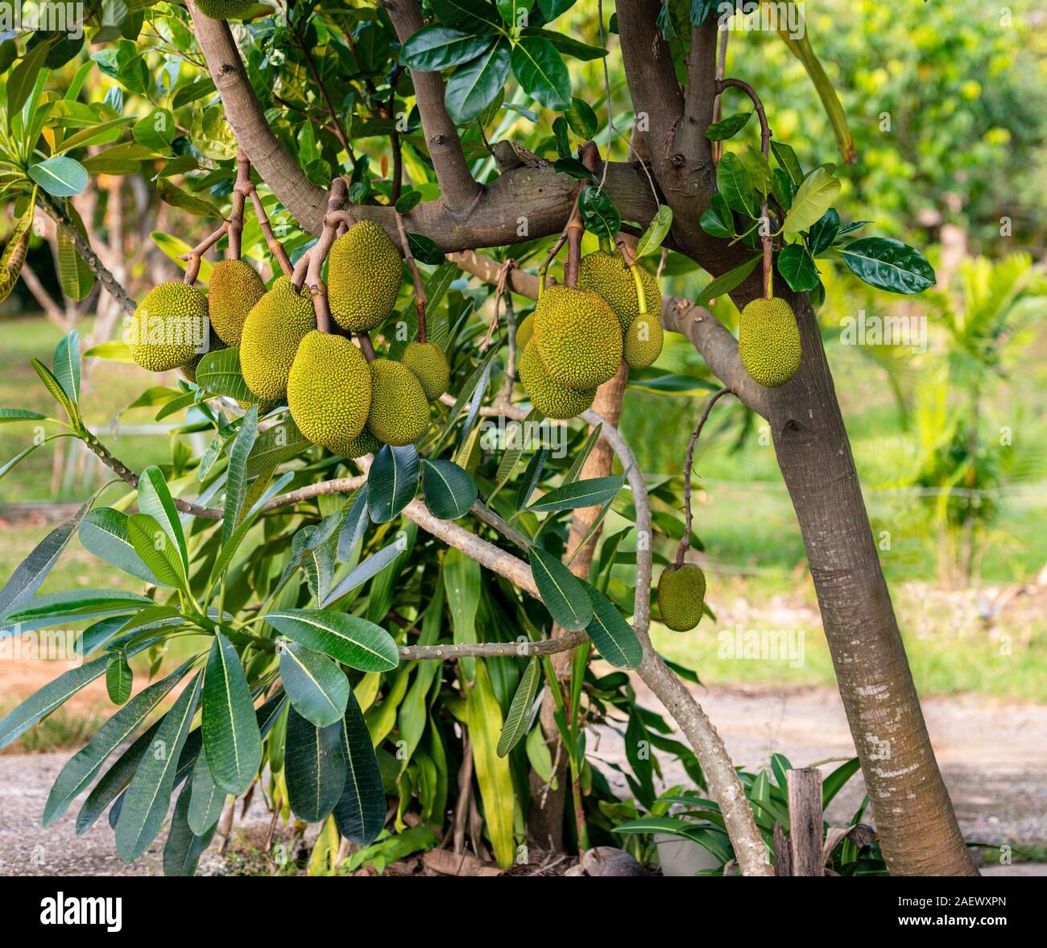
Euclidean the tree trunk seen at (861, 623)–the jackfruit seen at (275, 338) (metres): 1.85
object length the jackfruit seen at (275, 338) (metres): 0.24
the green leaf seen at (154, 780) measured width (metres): 0.09
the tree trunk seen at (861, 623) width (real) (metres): 0.17
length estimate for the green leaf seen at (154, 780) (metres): 0.44
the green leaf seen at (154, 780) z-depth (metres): 3.42
